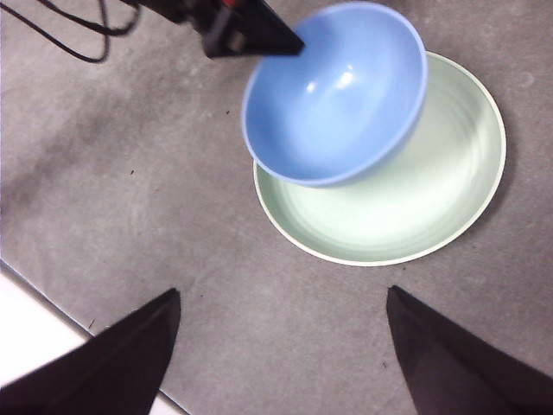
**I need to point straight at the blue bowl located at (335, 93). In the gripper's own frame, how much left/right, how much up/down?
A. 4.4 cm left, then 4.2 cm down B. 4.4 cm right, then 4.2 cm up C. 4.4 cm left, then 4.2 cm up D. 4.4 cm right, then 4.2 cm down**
B

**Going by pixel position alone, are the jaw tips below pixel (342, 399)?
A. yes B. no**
B

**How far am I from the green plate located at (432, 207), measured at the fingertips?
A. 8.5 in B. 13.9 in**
A

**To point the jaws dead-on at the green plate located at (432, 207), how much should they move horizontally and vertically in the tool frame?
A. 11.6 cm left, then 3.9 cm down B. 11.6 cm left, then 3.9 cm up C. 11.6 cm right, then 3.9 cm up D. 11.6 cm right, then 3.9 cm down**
D

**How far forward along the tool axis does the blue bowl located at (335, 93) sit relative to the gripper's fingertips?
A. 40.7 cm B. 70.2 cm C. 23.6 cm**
C

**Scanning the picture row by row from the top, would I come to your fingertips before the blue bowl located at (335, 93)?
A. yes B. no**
B

